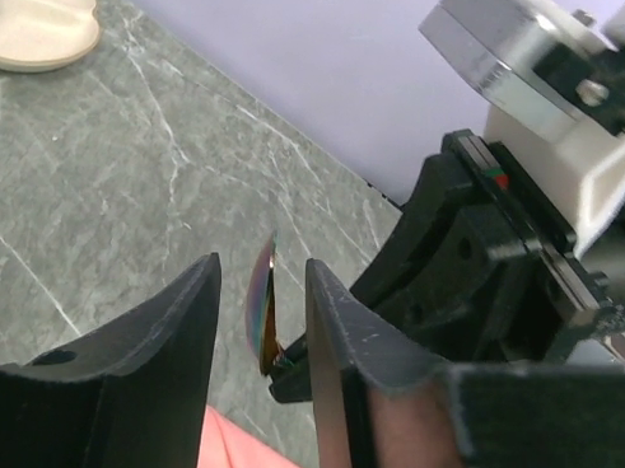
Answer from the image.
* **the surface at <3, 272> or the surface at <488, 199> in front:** surface at <488, 199>
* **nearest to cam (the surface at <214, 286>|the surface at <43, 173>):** surface at <214, 286>
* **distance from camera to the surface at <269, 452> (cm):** 41.7
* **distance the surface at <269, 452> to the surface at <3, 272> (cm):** 25.8
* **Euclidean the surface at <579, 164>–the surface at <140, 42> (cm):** 58.8
